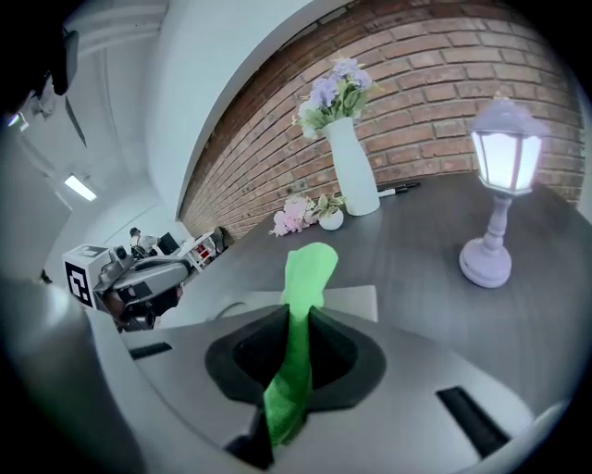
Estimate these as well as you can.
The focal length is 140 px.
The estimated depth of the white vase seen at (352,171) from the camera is three hundred three millimetres.
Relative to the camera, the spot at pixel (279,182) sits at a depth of seven hundred forty-two millimetres.
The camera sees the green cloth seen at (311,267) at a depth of one hundred seventeen millimetres.
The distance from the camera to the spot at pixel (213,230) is one thousand nine hundred one millimetres.
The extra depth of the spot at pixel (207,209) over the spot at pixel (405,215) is one thousand two hundred eighty-nine millimetres.
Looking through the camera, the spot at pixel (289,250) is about three hundred sixty-four millimetres away.
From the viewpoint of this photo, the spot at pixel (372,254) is two hundred twenty-three millimetres away.
